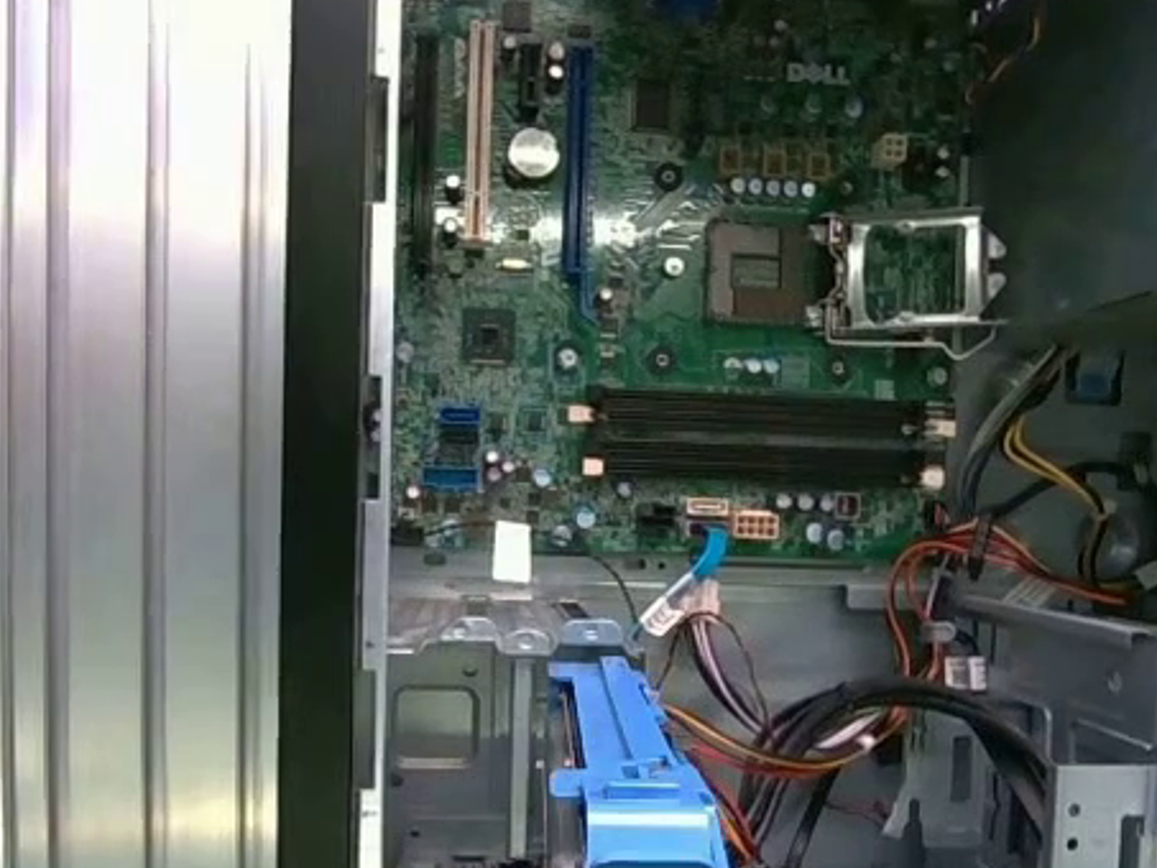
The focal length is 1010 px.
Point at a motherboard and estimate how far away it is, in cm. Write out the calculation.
Position in the image: (627, 162)
Edges: (662, 549), (688, 3)
Span in pixels = sqrt((688 - 662)^2 + (549 - 3)^2) = 547 px
Physical span: about 22.5 cm
Depth = focal length * physical span / span in pixels = 1010 * 22.5 / 547 = 41.5 cm
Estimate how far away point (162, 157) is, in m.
0.415
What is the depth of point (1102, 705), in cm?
32.3
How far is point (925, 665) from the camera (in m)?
0.419
